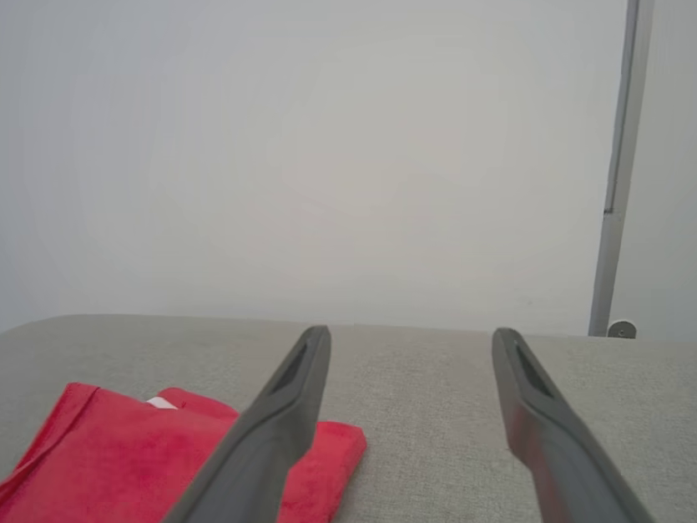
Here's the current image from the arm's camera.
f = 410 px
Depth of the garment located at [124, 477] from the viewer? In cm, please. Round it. I'd estimate 25 cm.
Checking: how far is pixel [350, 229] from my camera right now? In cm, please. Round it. I'd estimate 64 cm.
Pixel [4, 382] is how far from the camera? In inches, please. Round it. It's roughly 18 in from the lens.
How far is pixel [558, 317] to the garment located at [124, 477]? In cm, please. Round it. Around 58 cm, point to point.
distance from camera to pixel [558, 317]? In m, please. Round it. Around 0.60 m.
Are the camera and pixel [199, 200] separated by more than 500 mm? Yes
